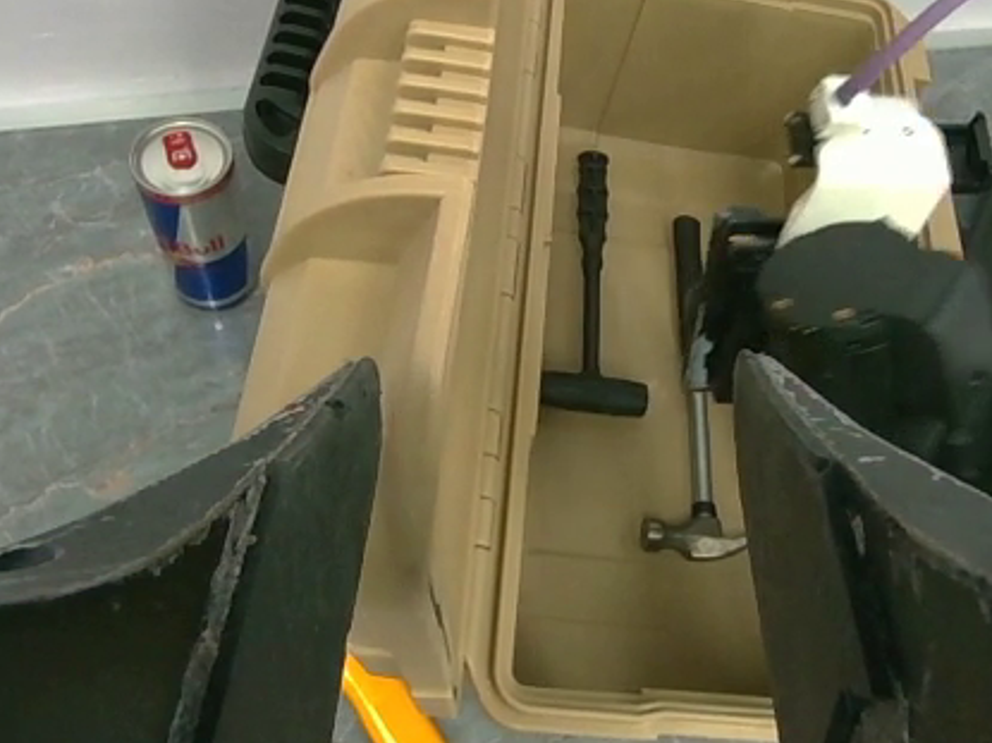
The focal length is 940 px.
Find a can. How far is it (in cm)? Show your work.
Position in the image: (185, 158)
Opposite edges: (149, 221), (234, 208)
Size in pixels = √((234 − 149)² + (221 − 208)²) = 86 px
Physical size ≈ 4.6 cm
Depth = focal length × physical size / size in pixels = 940 × 4.6 / 86 = 50.3 cm
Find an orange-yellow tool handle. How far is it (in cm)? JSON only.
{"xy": [402, 732], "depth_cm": 47.8}
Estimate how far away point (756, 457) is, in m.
0.133
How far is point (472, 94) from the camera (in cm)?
20.0
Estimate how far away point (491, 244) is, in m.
0.429
